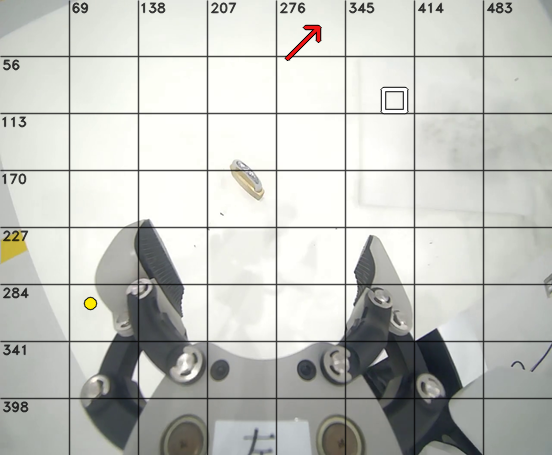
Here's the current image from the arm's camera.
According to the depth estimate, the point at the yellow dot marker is 0.234 m from the camera.
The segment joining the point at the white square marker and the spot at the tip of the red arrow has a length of 0.144 m.
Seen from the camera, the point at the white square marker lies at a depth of 0.271 m.
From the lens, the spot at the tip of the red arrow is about 0.266 m away.
